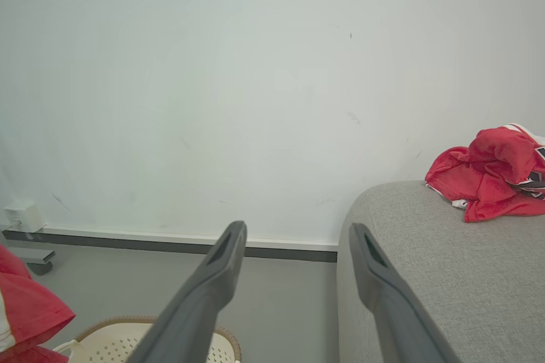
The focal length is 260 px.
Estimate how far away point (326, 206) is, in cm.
70.1
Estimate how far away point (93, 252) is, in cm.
81.8
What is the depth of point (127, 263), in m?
0.771
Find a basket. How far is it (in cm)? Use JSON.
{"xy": [103, 345], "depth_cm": 43.6}
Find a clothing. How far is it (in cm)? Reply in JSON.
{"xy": [500, 172], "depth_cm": 34.7}
